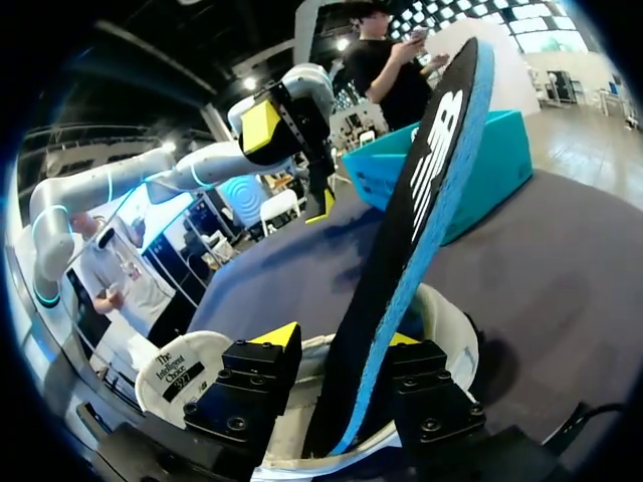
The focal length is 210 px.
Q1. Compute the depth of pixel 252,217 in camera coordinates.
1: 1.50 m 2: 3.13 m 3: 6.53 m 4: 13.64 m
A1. 2: 3.13 m

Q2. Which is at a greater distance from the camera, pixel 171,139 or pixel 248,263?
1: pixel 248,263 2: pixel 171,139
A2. 2: pixel 171,139

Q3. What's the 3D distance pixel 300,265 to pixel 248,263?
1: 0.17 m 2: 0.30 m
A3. 2: 0.30 m

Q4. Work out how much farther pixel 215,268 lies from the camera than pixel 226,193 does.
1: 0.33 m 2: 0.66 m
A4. 2: 0.66 m

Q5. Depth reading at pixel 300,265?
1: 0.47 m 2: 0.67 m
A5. 1: 0.47 m

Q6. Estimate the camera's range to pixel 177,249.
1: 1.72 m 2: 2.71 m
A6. 2: 2.71 m

